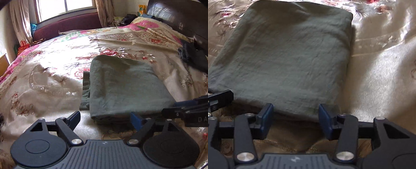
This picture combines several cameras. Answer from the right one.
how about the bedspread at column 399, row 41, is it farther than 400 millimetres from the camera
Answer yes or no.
No
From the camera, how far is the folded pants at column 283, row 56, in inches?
9.1 inches from the camera.
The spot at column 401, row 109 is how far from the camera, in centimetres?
17.8 centimetres or so.
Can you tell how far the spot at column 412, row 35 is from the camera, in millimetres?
Approximately 241 millimetres.
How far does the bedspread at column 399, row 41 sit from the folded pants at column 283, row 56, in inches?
About 7.3 inches apart.
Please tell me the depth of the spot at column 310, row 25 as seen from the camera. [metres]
About 0.260 metres.
